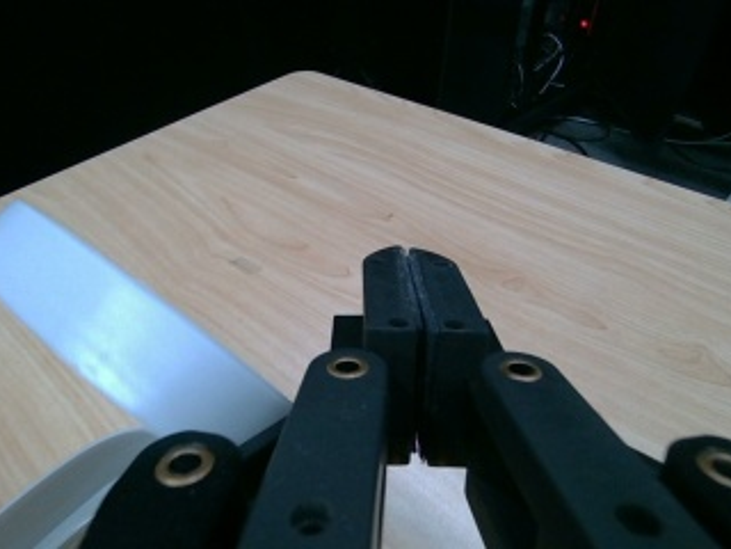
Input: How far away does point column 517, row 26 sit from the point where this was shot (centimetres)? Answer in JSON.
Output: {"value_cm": 138.3}
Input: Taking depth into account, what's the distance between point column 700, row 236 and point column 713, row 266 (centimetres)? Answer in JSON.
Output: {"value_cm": 3.1}
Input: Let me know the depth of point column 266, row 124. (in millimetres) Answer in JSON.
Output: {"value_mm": 486}
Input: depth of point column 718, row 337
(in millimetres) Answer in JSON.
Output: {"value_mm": 278}
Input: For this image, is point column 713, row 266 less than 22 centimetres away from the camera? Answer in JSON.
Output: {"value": false}
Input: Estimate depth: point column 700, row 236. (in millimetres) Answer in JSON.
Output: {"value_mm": 342}
